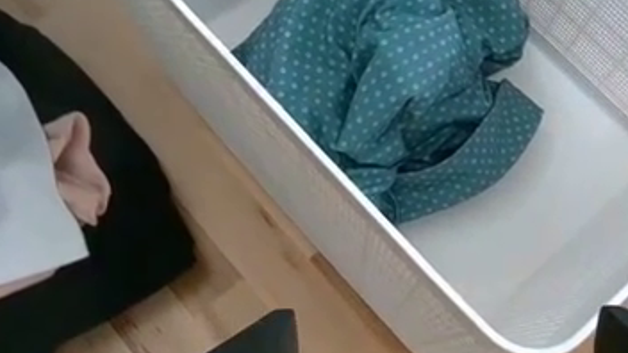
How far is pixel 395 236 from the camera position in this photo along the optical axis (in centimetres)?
20.4

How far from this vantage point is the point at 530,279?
40.8 centimetres

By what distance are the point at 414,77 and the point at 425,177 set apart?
0.262 ft

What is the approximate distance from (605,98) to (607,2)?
83mm

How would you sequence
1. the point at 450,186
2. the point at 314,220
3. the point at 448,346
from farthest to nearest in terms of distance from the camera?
1. the point at 450,186
2. the point at 314,220
3. the point at 448,346

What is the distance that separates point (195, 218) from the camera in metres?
0.445

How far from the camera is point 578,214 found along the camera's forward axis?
430 millimetres

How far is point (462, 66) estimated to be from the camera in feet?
1.233

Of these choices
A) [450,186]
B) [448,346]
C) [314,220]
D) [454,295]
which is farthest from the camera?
[450,186]

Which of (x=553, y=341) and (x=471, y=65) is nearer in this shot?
(x=553, y=341)

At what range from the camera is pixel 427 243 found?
425mm

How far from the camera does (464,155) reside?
39.1cm

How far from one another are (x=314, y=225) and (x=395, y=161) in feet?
0.259

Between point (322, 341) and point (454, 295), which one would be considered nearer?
point (454, 295)

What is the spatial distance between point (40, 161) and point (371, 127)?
0.669ft

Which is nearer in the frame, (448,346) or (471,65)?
(448,346)

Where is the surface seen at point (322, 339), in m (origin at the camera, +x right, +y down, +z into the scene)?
(0.006, 0.115, 0.404)

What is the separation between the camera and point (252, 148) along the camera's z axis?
354mm

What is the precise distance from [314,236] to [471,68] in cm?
15.5

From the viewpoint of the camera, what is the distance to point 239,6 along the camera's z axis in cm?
51.3

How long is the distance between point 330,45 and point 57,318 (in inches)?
9.56

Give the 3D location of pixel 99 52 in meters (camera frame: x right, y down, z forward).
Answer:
(-0.170, -0.098, 0.507)

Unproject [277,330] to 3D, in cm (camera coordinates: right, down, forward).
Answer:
(-0.6, 2.5, 9.3)
